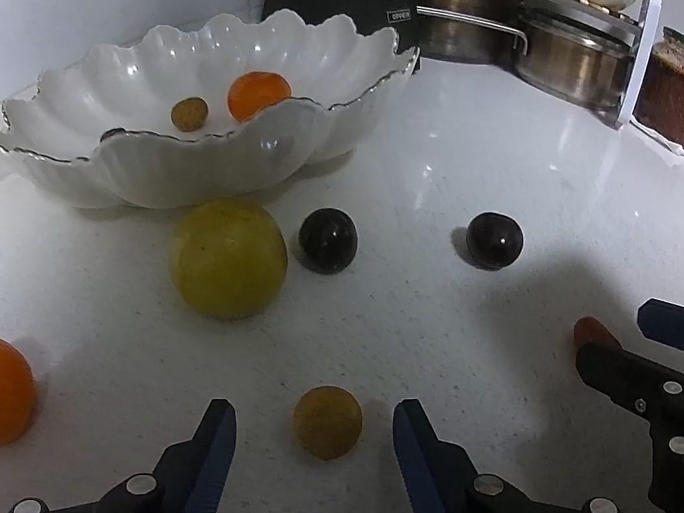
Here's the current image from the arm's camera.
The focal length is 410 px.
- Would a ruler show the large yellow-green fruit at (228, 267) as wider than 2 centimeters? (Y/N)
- Y
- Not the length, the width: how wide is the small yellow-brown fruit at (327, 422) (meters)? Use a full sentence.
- The small yellow-brown fruit at (327, 422) is approximately 0.023 meters in width.
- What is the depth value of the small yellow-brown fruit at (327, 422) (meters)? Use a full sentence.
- The camera is separated from the small yellow-brown fruit at (327, 422) by 0.120 meters.
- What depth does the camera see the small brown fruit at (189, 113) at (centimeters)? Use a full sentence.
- In camera coordinates, the small brown fruit at (189, 113) has a depth of 25.1 centimeters.
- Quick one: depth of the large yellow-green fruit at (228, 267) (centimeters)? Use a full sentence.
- The camera sees the large yellow-green fruit at (228, 267) at a depth of 14.3 centimeters.
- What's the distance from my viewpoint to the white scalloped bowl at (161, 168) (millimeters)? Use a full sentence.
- Along the camera's viewing axis, the white scalloped bowl at (161, 168) is 150 millimeters out.
